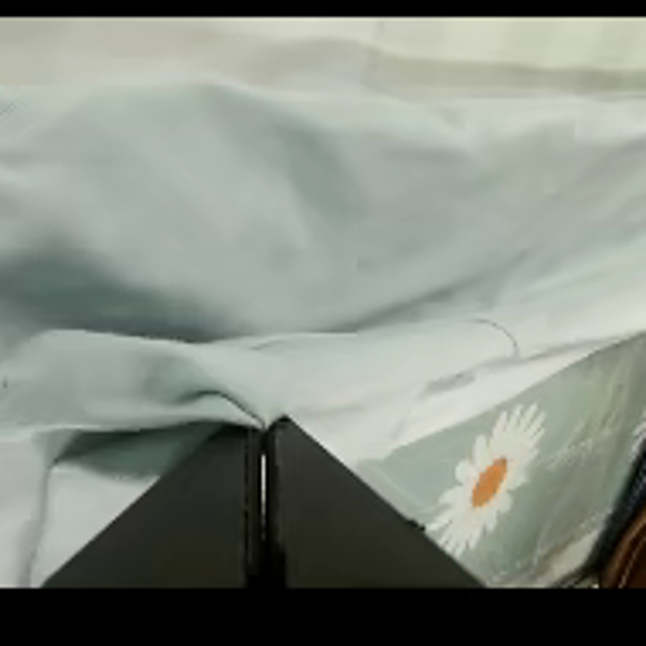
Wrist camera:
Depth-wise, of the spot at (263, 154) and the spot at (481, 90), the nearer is the spot at (263, 154).
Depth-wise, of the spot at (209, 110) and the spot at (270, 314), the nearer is the spot at (209, 110).
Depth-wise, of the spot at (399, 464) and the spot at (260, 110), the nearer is the spot at (260, 110).
